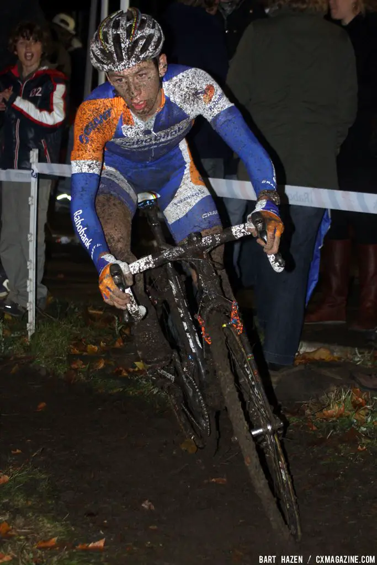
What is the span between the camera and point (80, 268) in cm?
1017

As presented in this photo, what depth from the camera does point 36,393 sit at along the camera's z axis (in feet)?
20.0

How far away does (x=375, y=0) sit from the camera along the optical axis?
23.2ft

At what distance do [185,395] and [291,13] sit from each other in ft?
9.88

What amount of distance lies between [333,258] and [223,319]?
398 cm

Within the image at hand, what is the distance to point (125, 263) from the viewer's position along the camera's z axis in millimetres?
3914

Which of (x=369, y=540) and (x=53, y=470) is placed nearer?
(x=369, y=540)

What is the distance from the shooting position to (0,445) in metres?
5.07

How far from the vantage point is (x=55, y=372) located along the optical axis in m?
6.50

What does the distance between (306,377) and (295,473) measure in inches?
60.6

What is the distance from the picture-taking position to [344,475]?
4.69 m

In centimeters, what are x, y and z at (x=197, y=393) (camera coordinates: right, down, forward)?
(5, 61, 450)

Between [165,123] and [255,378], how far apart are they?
1.57 m

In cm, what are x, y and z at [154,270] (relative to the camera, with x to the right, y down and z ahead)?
(-20, -7, 467)

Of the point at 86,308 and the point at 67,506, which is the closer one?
the point at 67,506

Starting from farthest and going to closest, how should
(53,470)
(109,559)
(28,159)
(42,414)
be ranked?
1. (28,159)
2. (42,414)
3. (53,470)
4. (109,559)

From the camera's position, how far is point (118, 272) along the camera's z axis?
3822 mm

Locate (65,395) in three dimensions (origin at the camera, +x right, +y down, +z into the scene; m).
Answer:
(-0.91, 0.84, 6.04)

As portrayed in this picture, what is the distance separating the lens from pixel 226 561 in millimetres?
3760

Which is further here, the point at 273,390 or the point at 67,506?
the point at 273,390

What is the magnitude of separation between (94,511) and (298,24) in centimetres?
372

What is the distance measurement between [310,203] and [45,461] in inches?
103

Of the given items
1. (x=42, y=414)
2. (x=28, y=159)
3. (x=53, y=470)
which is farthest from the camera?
(x=28, y=159)
